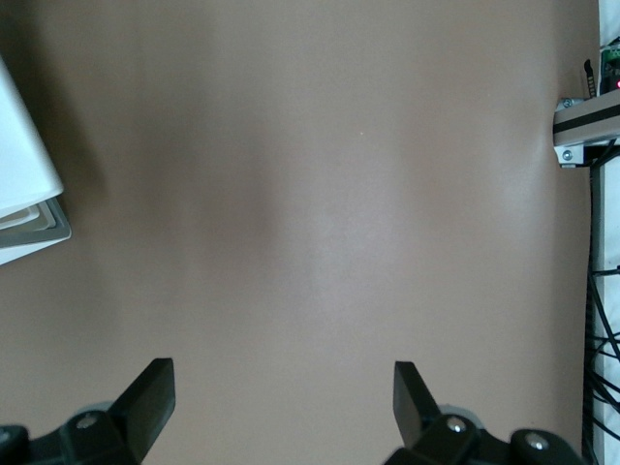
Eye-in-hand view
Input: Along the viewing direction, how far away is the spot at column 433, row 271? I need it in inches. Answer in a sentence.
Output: Looking through the camera, the spot at column 433, row 271 is about 17.3 inches away.
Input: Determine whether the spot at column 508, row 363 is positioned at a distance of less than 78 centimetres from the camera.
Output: yes
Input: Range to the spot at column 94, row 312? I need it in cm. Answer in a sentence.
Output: From where the picture was taken, the spot at column 94, row 312 is about 41.9 centimetres away.
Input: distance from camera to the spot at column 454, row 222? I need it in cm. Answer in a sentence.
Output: The spot at column 454, row 222 sits 43.6 centimetres from the camera.
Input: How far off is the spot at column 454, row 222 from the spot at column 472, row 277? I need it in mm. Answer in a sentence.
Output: The straight-line distance between the spot at column 472, row 277 and the spot at column 454, row 222 is 70 millimetres.
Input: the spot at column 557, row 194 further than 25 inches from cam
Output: no
